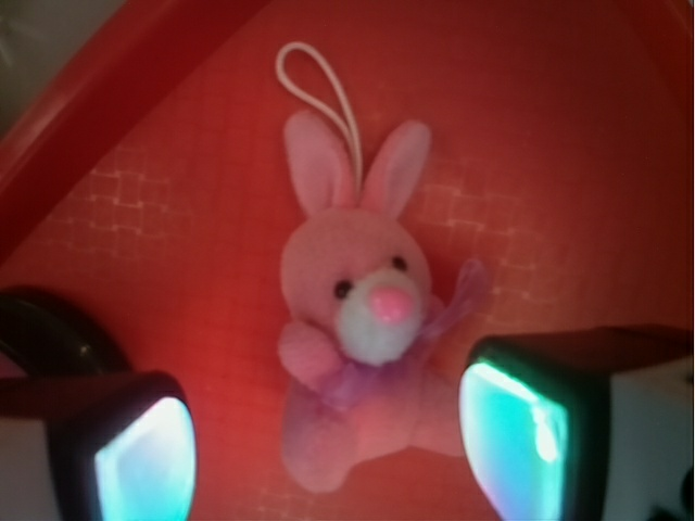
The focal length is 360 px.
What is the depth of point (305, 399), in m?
0.07
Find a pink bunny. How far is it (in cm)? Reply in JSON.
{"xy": [365, 327], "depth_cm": 6.5}
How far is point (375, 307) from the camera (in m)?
0.06
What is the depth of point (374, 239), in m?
0.07
